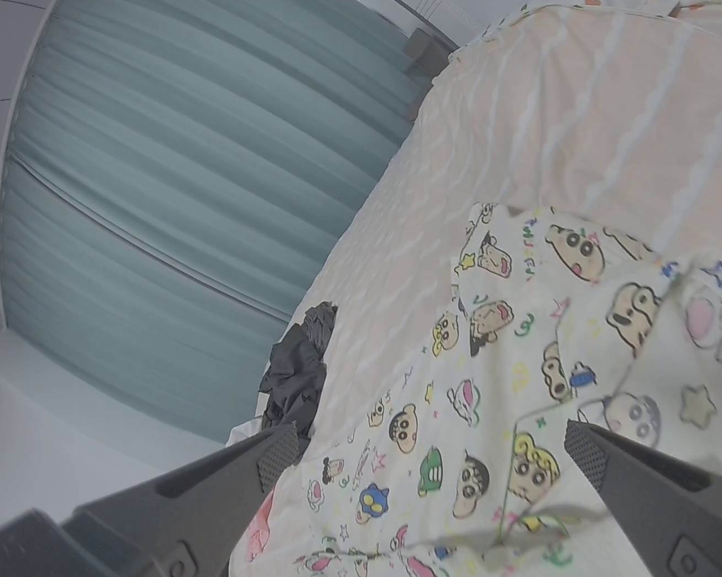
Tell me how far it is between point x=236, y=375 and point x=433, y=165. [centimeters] Close to 199.5 centimeters.
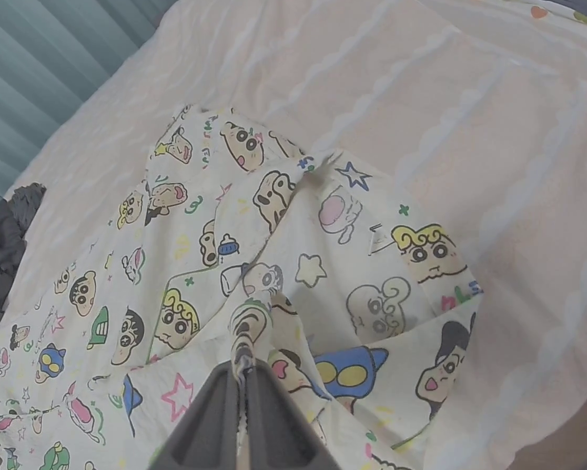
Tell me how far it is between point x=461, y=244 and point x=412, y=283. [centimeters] Close to 4.2 centimeters.
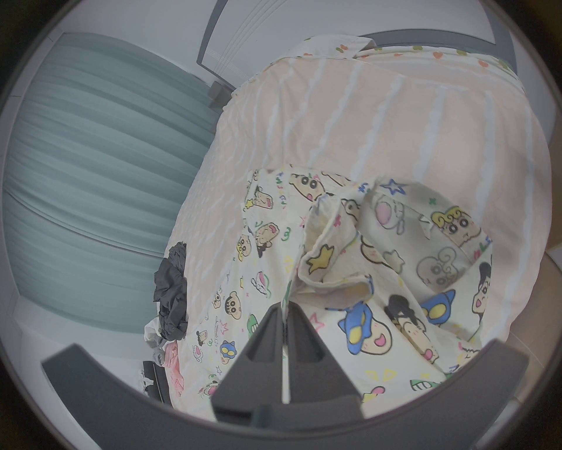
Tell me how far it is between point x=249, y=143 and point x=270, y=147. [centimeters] Close to 13.3 centimeters.
